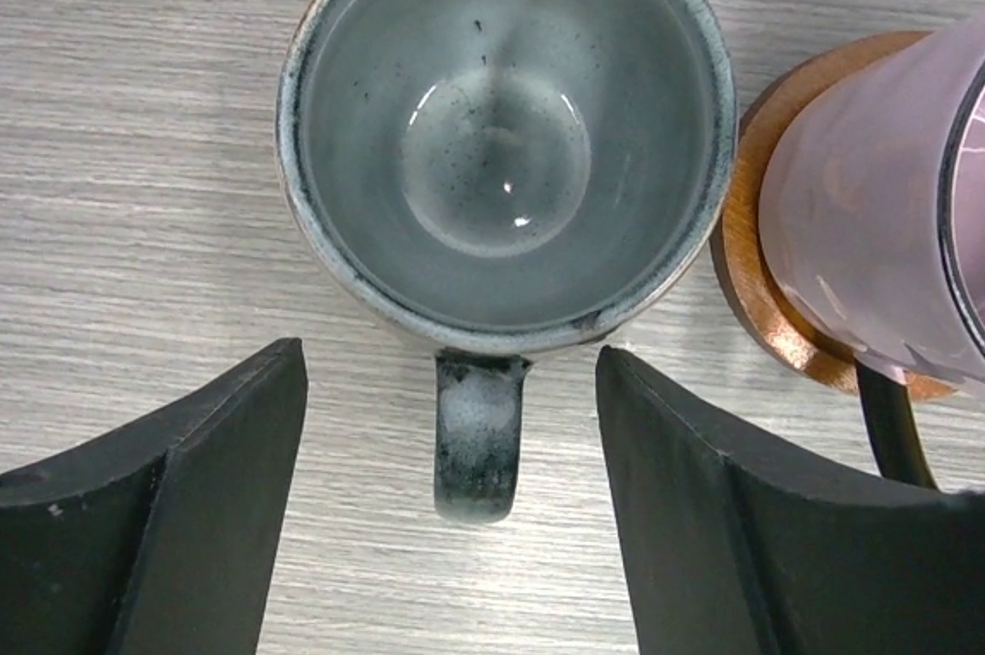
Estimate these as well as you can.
> left or right of the gripper, the purple cup at pixel (896, 210)?
Right.
> I need to know whether the brown coaster at pixel (759, 261) is less than 8 centimetres from the hand's fingertips. Yes or no?
No.
> Forward distance along the approach axis, fingertips to the purple cup at pixel (896, 210)?
About 0.7 centimetres.
